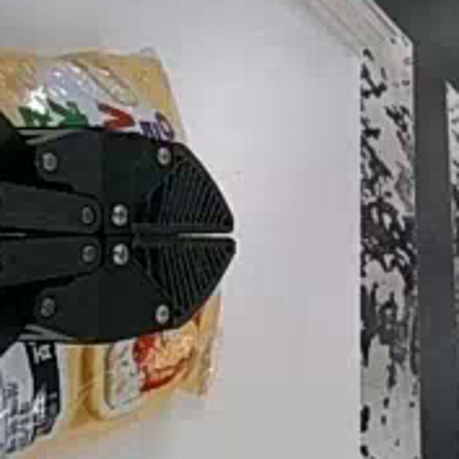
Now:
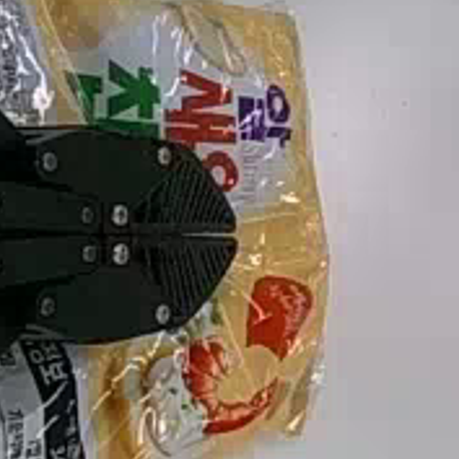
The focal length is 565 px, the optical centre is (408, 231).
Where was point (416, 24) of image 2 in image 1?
[252, 97]
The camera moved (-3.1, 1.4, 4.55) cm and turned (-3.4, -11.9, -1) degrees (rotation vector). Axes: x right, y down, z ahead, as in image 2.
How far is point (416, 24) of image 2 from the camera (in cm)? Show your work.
Same point in image 1: (252, 97)
Lens distortion: small
Without the rotation = (252, 97) rotated by (3.4, 11.9, 1) degrees = (374, 65)
Parallax in x = 374 − 416 = -42 px
Pixels from centre = 374 − 408 = -34 px
Depth = (focal length × move right − pixels from centre × move ahead) / parallax = (565 × (-3.1) − (-34) × 4.55) / (-42) = (-1751.5 − (-154.7)) / (-42) = -1596.8 / (-42) = 38.0 cm
